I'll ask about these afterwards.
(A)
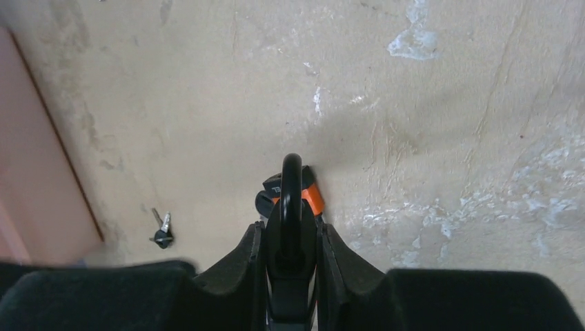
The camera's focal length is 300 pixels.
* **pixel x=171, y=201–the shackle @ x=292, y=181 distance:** 0.33 m
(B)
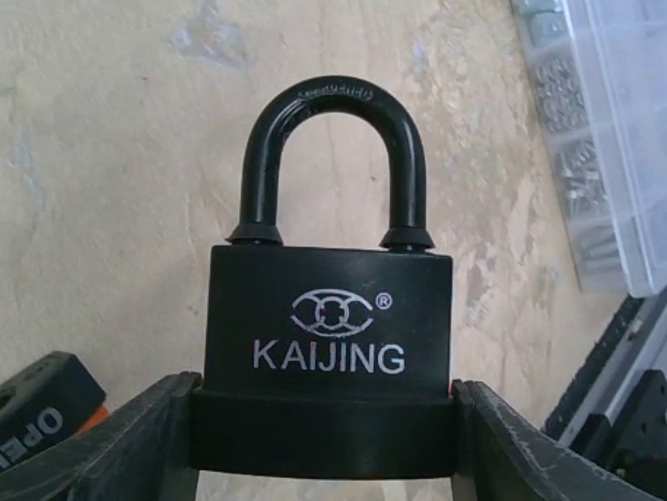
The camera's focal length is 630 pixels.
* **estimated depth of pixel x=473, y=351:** 0.31 m
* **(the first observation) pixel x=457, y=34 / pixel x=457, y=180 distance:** 0.09 m
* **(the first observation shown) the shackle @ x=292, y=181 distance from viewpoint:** 0.12 m
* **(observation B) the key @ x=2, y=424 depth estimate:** 0.15 m
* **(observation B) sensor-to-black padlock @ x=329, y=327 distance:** 0.13 m
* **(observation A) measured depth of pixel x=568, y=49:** 0.16 m
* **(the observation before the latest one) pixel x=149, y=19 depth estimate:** 0.31 m
